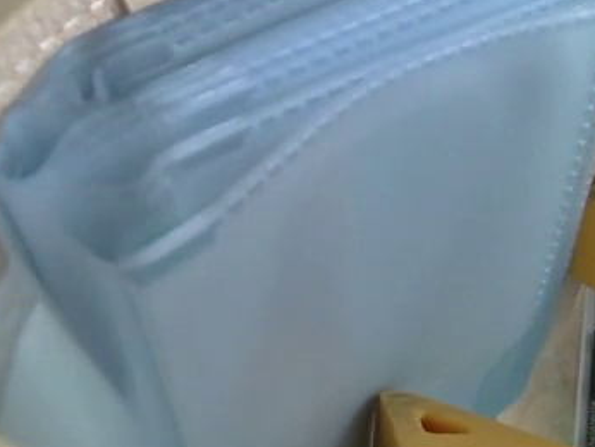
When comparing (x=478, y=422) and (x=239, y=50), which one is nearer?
(x=239, y=50)

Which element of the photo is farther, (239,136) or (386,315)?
(386,315)

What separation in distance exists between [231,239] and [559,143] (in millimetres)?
43

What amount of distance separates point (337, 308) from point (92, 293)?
1.13 inches

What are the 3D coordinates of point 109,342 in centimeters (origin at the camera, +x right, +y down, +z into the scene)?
(-1.9, 1.2, 6.8)

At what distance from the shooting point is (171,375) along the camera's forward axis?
2.79 inches

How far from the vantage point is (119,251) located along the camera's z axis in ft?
0.20

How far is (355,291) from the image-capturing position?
79 mm

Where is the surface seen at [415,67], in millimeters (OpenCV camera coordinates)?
(12, -15, 65)

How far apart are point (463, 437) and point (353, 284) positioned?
0.02m

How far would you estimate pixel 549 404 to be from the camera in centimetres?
45.3

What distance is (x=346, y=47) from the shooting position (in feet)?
0.21

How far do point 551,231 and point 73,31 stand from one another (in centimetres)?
6.6

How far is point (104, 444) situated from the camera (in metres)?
0.07

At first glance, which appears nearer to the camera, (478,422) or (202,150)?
(202,150)

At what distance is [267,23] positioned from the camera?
6.1 centimetres

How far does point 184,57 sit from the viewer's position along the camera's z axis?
0.197 feet

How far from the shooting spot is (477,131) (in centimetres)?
7.4

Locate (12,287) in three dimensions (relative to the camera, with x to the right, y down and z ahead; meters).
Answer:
(-0.028, 0.006, 0.066)

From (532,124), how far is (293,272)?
0.107 ft
